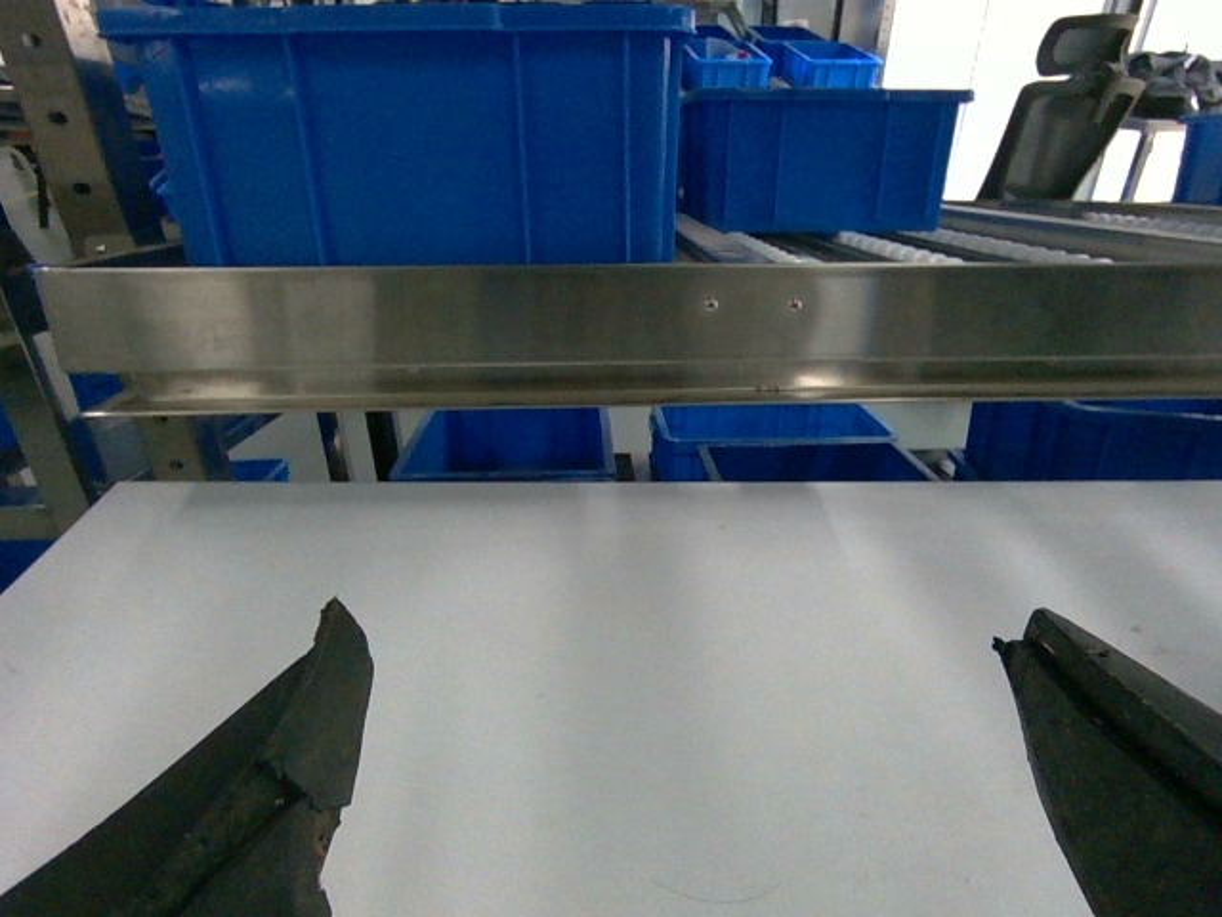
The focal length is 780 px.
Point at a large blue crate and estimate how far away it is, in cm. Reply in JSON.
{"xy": [411, 136], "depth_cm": 47.7}
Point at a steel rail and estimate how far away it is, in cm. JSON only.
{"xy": [631, 335], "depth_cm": 52.7}
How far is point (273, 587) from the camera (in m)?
0.508
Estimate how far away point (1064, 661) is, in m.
0.088
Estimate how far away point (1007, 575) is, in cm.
53.0
